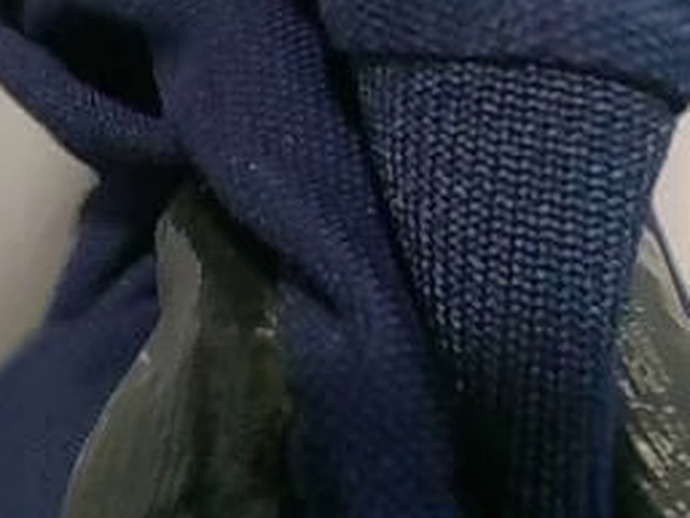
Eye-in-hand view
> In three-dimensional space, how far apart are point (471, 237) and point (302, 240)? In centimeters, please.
1.1 centimetres
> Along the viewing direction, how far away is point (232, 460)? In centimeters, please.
6.2 centimetres
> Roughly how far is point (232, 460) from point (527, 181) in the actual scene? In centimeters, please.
2.3 centimetres
